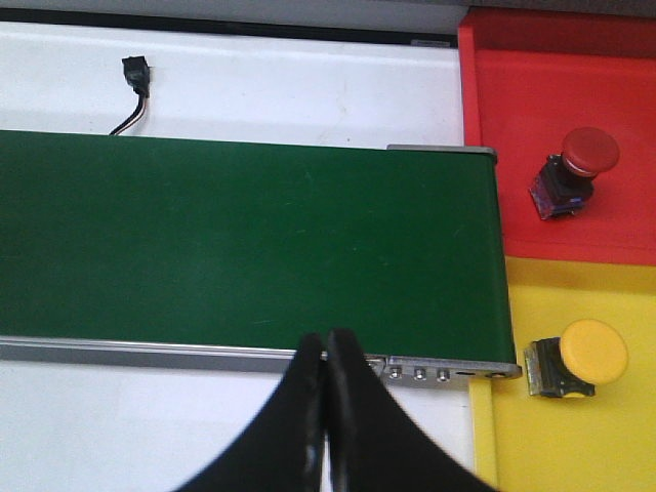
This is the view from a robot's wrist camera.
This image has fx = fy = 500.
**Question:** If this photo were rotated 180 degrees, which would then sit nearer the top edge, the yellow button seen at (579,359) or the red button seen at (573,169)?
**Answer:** The yellow button

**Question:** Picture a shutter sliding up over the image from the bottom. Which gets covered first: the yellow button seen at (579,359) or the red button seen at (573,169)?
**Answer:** The yellow button

